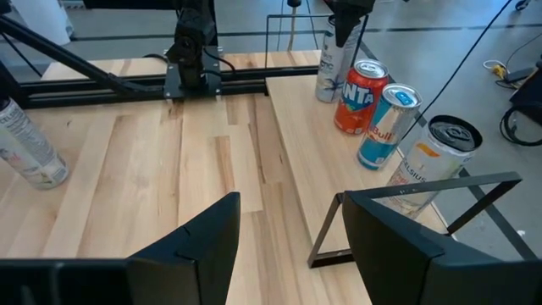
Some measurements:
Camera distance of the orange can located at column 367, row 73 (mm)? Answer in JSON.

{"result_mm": 425}

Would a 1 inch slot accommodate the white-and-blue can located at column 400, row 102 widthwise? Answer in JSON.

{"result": false}

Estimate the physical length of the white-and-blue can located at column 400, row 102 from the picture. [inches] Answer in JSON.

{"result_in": 5.5}

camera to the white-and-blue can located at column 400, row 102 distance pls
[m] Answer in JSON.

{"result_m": 0.360}

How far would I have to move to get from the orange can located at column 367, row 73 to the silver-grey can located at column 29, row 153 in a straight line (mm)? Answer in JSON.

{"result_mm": 516}

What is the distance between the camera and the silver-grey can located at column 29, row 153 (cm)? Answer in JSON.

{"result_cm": 39.2}

